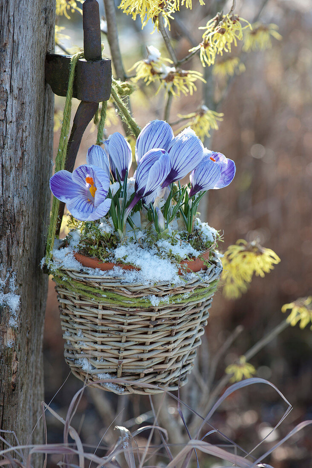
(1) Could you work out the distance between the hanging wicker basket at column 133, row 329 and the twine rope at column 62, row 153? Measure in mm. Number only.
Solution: 186
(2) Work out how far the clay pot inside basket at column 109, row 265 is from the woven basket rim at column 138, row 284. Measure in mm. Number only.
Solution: 35
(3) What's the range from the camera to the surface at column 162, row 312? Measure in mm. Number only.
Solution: 525
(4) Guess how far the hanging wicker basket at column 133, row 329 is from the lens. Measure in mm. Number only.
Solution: 530
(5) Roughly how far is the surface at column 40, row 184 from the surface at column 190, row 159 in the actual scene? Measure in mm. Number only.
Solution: 168
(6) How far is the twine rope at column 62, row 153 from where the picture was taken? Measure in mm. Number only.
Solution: 536
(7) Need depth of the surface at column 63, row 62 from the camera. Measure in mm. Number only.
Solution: 560
